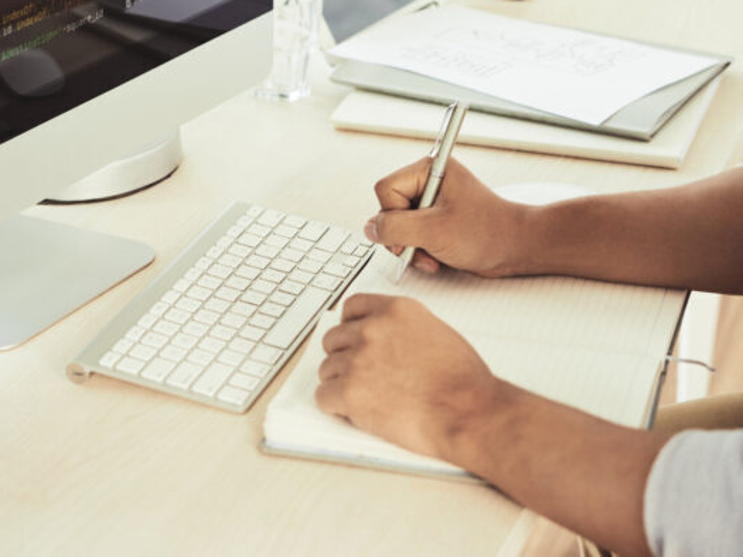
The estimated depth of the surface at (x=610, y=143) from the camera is 112.4cm.
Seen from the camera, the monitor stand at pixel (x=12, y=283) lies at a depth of 99.1cm.
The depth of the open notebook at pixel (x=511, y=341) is 92.1cm.
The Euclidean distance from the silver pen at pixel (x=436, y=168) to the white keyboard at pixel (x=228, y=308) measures 14.6cm.
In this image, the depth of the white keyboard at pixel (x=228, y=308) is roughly 95.2cm.
